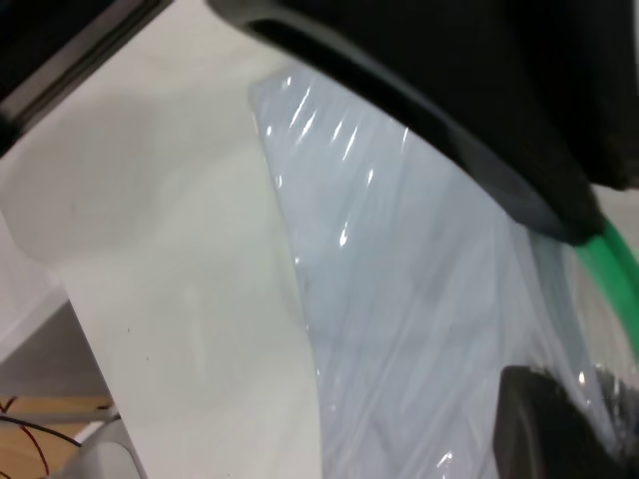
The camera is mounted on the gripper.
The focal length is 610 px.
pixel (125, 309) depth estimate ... 16.2 inches
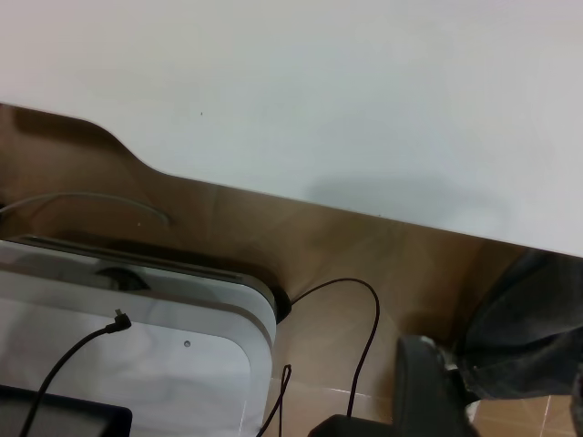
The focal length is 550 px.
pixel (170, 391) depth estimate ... 31.8 inches
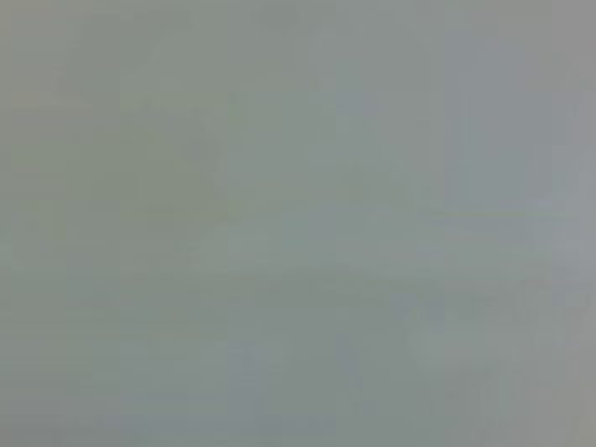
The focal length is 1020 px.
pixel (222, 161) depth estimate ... 23.5 inches
